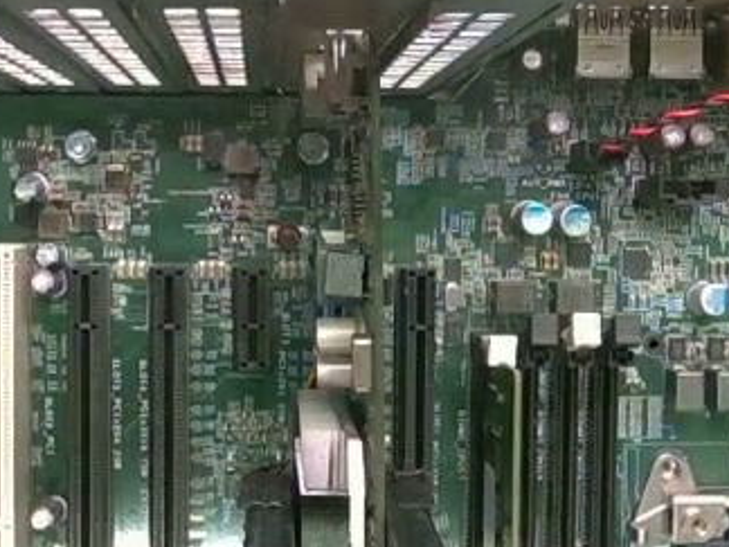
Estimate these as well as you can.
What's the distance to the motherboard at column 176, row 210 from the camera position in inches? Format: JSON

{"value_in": 8.6}

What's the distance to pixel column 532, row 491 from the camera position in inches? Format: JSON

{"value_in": 9.1}

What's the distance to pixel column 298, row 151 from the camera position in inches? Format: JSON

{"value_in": 8.7}

